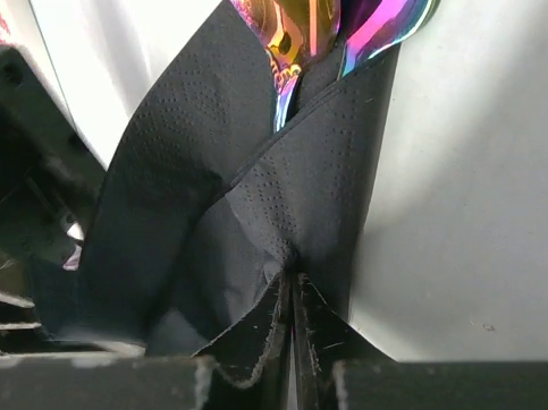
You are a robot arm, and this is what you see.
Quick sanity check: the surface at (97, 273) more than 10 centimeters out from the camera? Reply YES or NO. YES
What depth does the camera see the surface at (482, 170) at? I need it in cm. about 7.4 centimeters
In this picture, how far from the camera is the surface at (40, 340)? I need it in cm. about 19.2 centimeters
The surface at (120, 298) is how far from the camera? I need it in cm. about 17.6 centimeters
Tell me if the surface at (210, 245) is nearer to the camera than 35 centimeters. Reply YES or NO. YES
